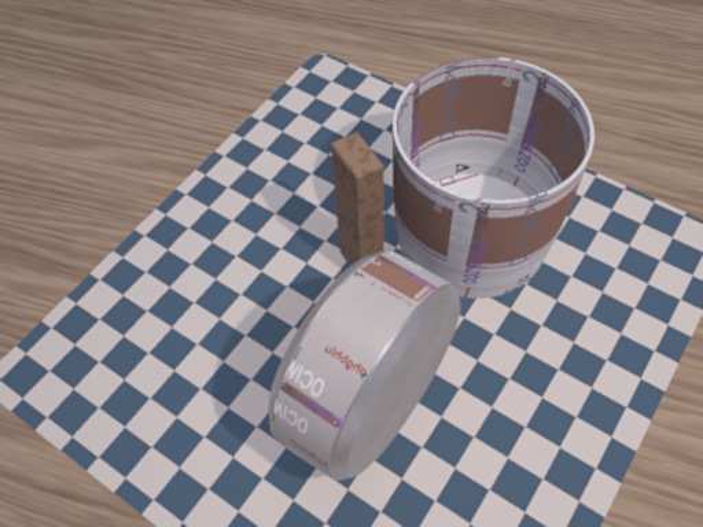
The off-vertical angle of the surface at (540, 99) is 0°.
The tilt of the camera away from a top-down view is 33°.
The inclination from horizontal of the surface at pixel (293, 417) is 64°.
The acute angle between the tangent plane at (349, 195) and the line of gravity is 0°.
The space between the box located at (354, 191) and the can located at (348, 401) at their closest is 2.3 cm.
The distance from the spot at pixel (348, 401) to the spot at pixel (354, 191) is 9.2 cm.
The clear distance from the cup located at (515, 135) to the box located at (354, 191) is 0.9 cm.
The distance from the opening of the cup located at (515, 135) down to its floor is 7.4 cm.
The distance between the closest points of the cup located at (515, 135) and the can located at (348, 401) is 2.1 cm.
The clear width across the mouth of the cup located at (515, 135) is 7.8 cm.
